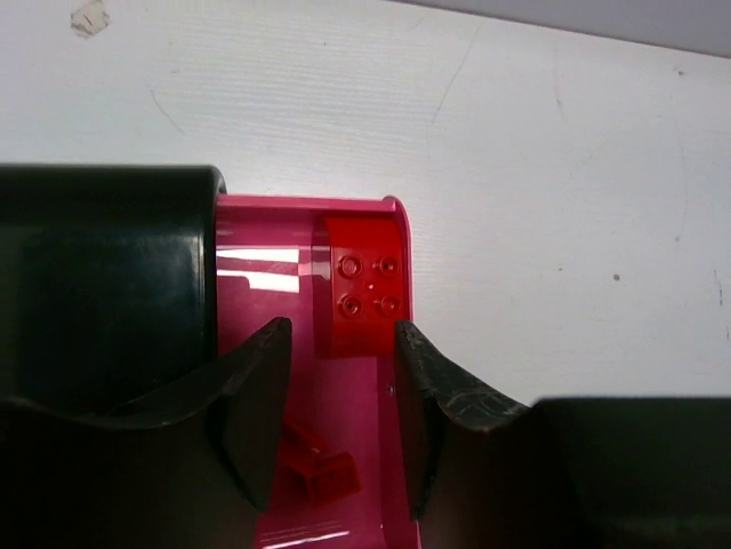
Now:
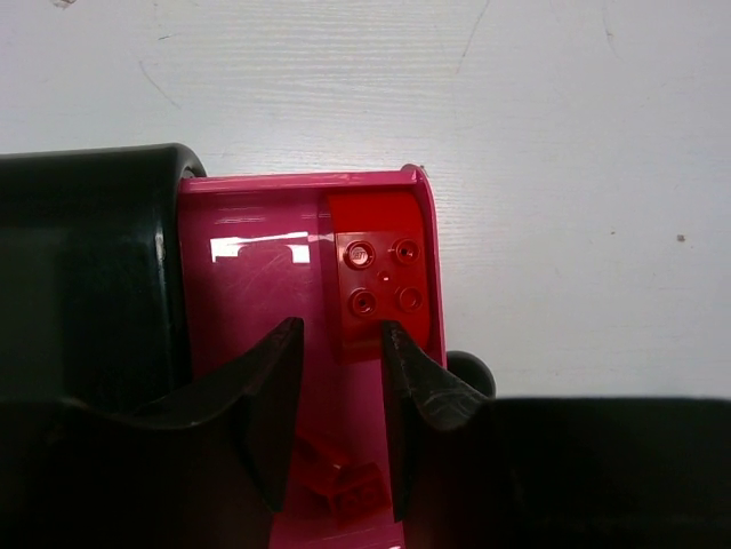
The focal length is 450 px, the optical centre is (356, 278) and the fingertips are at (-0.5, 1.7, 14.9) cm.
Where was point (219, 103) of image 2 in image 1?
[222, 133]
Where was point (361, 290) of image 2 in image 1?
[349, 295]
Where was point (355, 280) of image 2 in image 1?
[345, 287]
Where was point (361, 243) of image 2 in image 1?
[352, 256]
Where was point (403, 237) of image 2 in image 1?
[386, 254]
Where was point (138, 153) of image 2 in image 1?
[178, 171]
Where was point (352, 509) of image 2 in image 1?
[326, 490]
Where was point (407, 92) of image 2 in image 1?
[388, 136]
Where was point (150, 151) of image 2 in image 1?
[188, 169]
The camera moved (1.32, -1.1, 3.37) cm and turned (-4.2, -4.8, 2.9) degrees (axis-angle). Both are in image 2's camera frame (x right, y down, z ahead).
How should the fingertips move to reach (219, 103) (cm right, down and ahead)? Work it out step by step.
Same point in image 1: (222, 133)
Lens distortion: small
With the camera's turn undone = (222, 133) rotated by (4.2, 4.8, -2.9) degrees = (251, 105)
Disparity in x = 251 − 219 = 32 px
Pixels from centre = 251 − 356 = -105 px
Depth = (focal length × move right − pixels from centre × move ahead) ÷ disparity = (450 × 1.32 − (-105) × 3.37) ÷ 32 = (594 − (-353.85)) ÷ 32 = 947.85 ÷ 32 = 29.6 cm
Right of the camera = (x − centre x) × depth ÷ focal length = (219 − 356) × 29.6 ÷ 450 = -9.0 cm
Down from the camera = (y − centre y) × depth ÷ focal length = (103 − 278) × 29.6 ÷ 450 = -11.5 cm
From the fingertips = (right, down, depth) − fingertips = (-9.0, -11.5, 29.6) − (-0.5, 1.7, 14.9) = (-8.5, -13.2, 14.7) cm
If I closed now, would that point be between the fingertips? no
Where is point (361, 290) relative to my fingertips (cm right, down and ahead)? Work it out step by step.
Same point in image 1: (349, 295)
Lens distortion: small
With the camera's turn undone = (349, 295) rotated by (4.2, 4.8, -2.9) degrees = (387, 261)
Disparity in y = 261 − 290 = -29 px
Pixels from centre = 261 − 278 = -17 px
Depth = (focal length × move down − pixels from centre × move ahead) ÷ disparity = (450 × (-1.1) − (-17) × 3.37) ÷ (-29) = (-495 − (-57.29)) ÷ (-29) = -437.71 ÷ (-29) = 15.1 cm
Right of the camera = (x − centre x) × depth ÷ focal length = (361 − 356) × 15.1 ÷ 450 = 0.2 cm
Down from the camera = (y − centre y) × depth ÷ focal length = (290 − 278) × 15.1 ÷ 450 = 0.4 cm
From the fingertips = (right, down, depth) − fingertips = (0.2, 0.4, 15.1) − (-0.5, 1.7, 14.9) = (0.7, -1.3, 0.2) cm
If I closed now, would that point be between the fingertips? maybe
